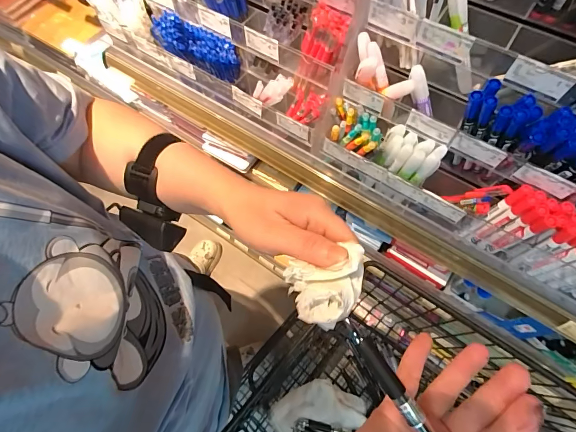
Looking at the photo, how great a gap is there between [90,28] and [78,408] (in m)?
1.242

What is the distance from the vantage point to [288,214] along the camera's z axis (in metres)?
0.250

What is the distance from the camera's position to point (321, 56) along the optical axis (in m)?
0.505

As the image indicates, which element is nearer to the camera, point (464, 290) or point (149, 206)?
point (149, 206)

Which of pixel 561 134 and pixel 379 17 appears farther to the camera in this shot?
pixel 379 17

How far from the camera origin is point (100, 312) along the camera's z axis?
0.272 meters

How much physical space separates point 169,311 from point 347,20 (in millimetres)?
449

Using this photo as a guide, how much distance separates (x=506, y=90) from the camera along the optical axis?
444 millimetres

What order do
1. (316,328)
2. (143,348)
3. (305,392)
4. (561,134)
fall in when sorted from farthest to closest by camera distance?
(316,328) > (305,392) > (561,134) > (143,348)

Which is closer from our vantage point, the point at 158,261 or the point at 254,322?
the point at 158,261

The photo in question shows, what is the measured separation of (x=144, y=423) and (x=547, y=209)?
52.2 cm

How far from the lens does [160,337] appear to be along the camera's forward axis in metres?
0.365

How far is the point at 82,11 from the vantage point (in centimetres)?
112.0

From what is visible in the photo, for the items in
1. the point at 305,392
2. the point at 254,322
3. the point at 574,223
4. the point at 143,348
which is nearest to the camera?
the point at 143,348

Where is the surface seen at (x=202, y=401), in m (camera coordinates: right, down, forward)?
(-0.108, 0.234, 0.427)

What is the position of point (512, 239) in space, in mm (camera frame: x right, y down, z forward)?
(330, 34, 499)

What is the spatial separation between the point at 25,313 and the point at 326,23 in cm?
46.2

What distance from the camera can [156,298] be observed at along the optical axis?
0.391m

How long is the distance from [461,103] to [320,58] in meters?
0.211

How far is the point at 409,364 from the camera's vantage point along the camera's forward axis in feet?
0.774

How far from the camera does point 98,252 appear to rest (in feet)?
0.950

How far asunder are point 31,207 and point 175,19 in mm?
507

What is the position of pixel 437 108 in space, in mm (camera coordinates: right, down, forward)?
(215, -155, 485)
